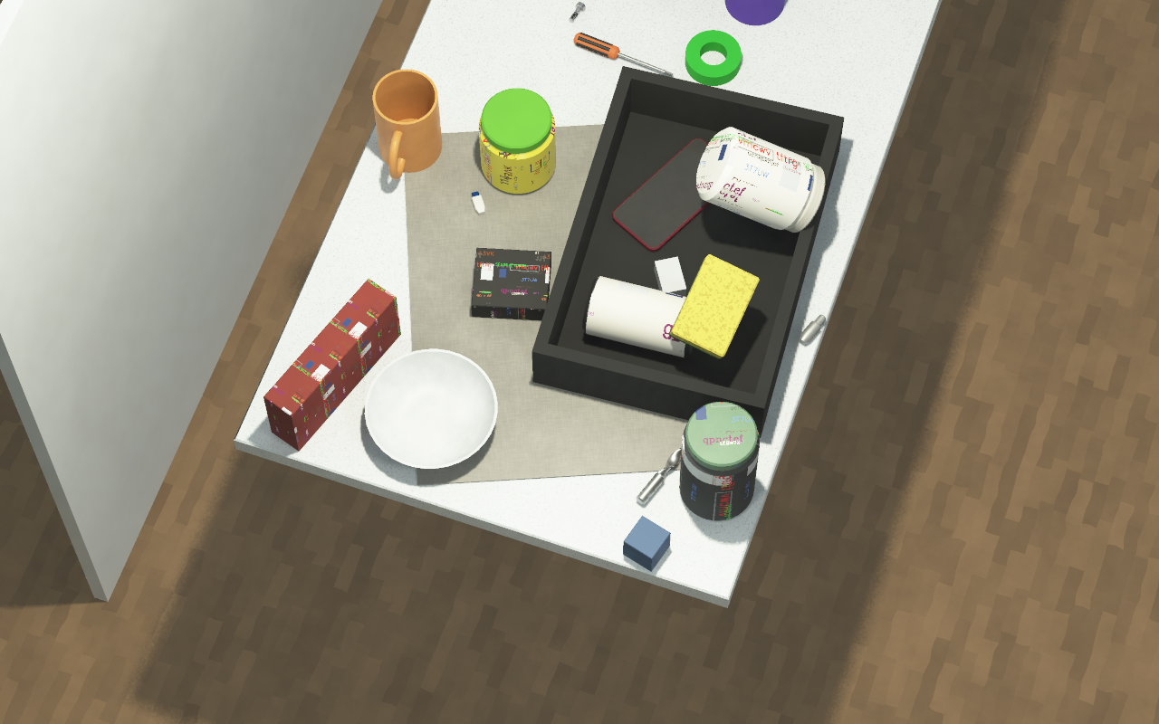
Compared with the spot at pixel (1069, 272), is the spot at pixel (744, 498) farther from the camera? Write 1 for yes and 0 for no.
0
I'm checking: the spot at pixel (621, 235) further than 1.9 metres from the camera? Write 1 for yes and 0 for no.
1
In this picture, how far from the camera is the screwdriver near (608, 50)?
About 3.38 metres.
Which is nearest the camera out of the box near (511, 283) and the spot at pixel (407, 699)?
The box near (511, 283).
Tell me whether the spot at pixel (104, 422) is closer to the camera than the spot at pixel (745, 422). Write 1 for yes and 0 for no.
0
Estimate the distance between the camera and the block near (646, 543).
About 3.08 metres.
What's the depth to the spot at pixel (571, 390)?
About 3.19 metres.
